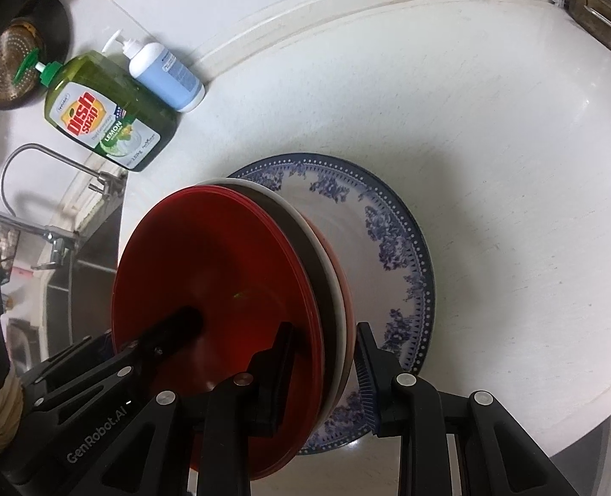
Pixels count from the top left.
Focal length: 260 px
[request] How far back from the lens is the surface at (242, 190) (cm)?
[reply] About 10.5 centimetres from the camera.
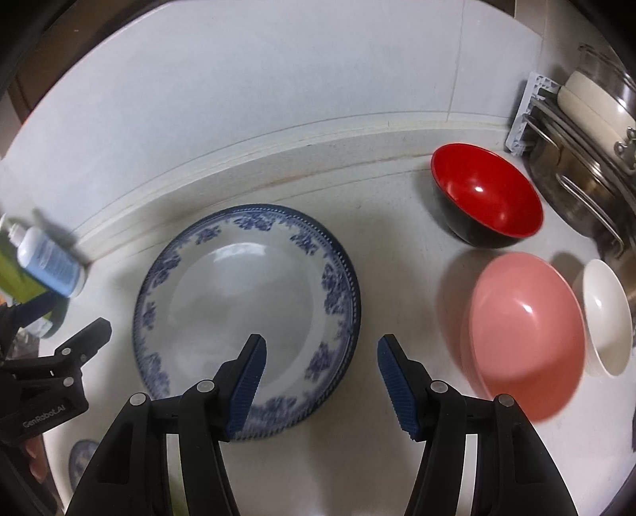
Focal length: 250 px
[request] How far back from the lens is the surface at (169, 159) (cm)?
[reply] About 20.8 centimetres from the camera.
